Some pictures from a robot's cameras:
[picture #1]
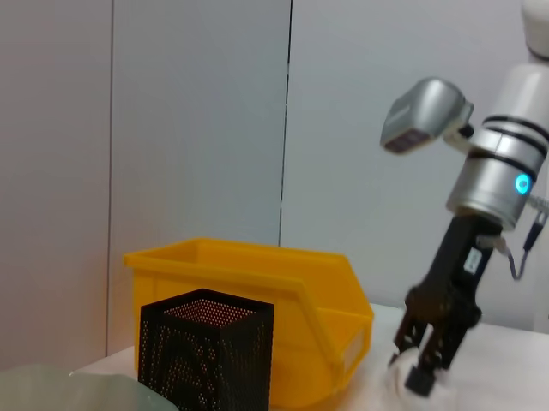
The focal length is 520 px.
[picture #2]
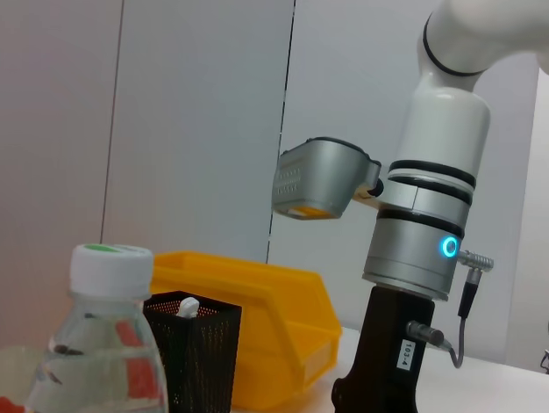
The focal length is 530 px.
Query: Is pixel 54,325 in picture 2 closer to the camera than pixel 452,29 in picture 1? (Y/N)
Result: Y.
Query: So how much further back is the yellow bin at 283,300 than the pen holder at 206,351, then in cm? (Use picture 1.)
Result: 9.8 centimetres.
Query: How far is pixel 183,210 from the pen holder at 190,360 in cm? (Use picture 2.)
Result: 35.7 centimetres.
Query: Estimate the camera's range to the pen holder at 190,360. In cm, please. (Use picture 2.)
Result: 39.8 centimetres.
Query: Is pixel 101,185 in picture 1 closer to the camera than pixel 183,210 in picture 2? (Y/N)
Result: Y.
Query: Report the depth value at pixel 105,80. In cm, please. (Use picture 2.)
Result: 58.9 centimetres.
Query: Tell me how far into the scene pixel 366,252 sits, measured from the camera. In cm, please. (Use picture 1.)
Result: 85.3 centimetres.
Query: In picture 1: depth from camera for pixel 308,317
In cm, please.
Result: 43.7 centimetres.
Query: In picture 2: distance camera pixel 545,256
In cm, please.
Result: 231.4 centimetres.
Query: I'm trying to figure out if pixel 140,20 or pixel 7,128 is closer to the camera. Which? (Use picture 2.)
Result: Pixel 7,128.
